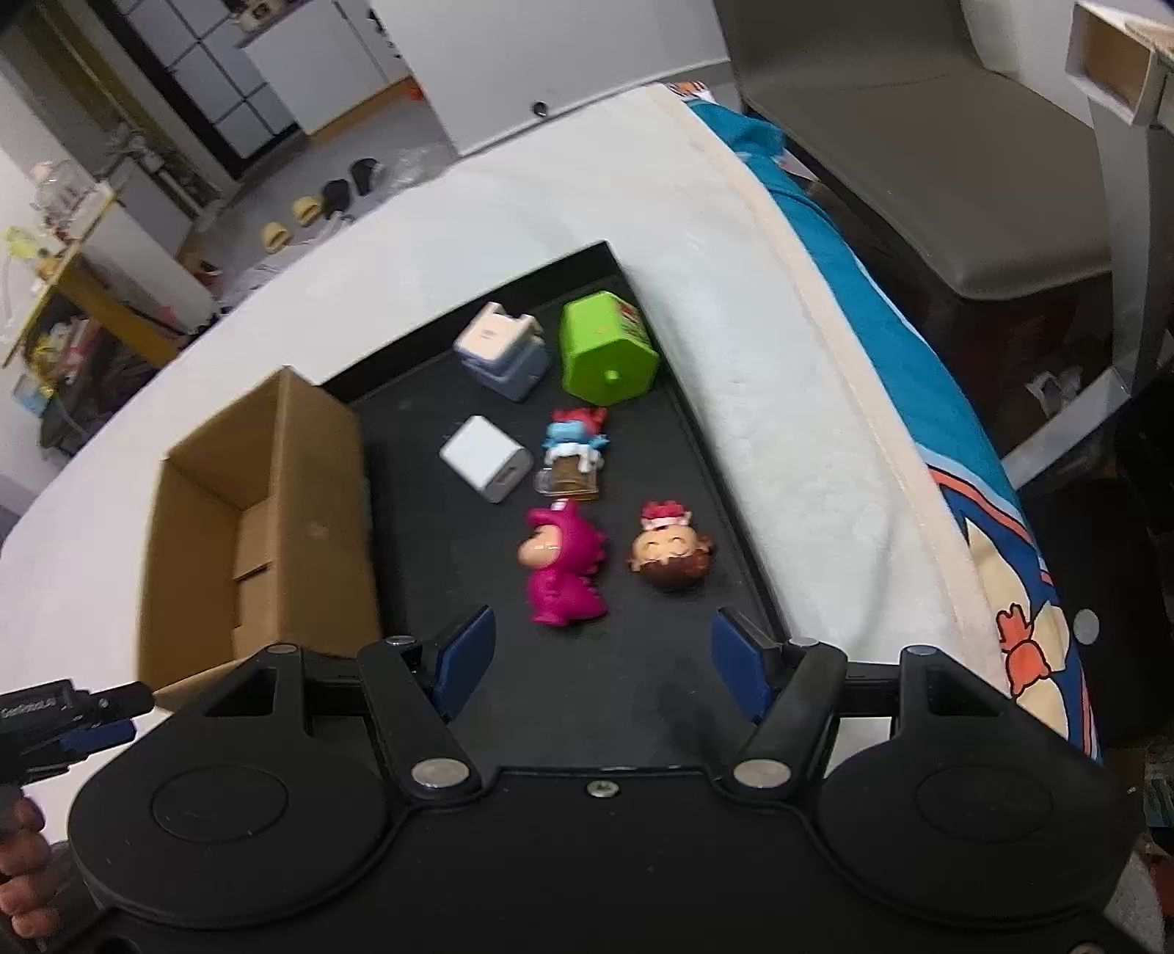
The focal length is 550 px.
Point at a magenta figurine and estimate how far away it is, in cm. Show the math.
Position in the image: (564, 551)
Edges: (562, 500), (562, 626)
Span in the image = 626 - 500 = 126 px
Actual span ≈ 6.6 cm
Distance from the camera = focal length * actual span / span in the image = 550 * 6.6 / 126 = 28.8 cm
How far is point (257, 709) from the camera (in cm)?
7.4
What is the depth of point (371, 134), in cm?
186.1
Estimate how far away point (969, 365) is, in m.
0.427
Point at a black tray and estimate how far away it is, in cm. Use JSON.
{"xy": [625, 687], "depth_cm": 26.7}
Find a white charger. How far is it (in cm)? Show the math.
Position in the image: (491, 461)
Edges: (466, 481), (506, 435)
Span in the image = sqrt((506 - 466)^2 + (481 - 435)^2) = 61 px
Actual span ≈ 3.7 cm
Distance from the camera = focal length * actual span / span in the image = 550 * 3.7 / 61 = 33.4 cm
